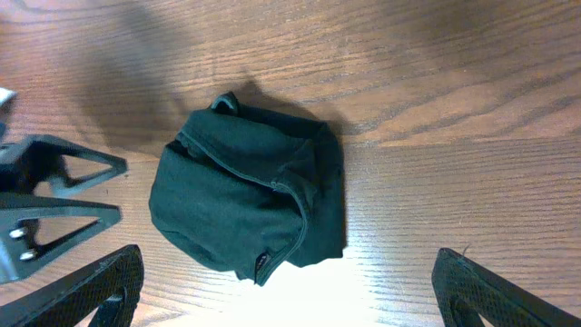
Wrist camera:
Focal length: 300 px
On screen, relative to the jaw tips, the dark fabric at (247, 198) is higher.
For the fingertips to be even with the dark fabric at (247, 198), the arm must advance 13 cm.
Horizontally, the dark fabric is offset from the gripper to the left.
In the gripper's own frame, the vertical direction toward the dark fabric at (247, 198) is down.
